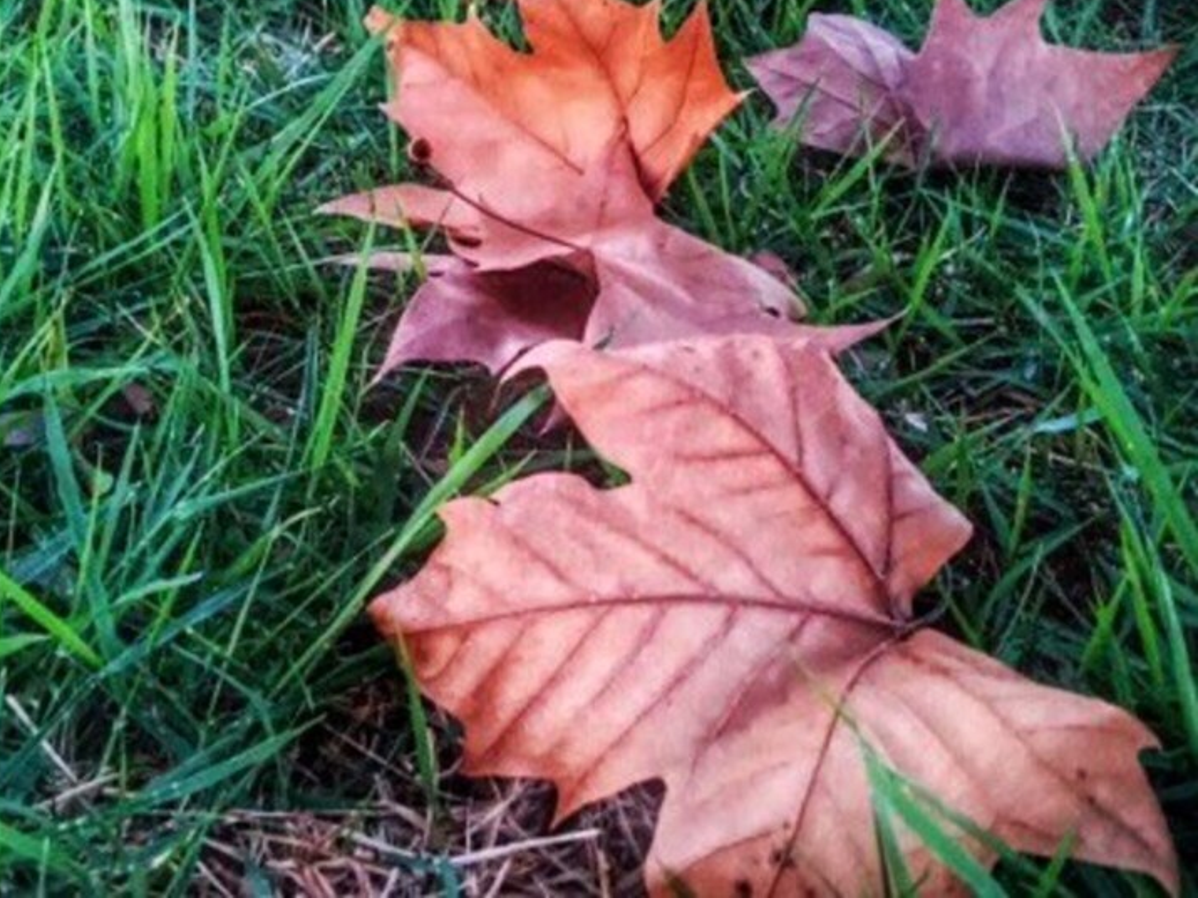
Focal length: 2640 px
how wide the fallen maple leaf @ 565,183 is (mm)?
roughly 160 mm

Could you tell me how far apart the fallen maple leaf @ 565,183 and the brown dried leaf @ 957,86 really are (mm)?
roughly 183 mm

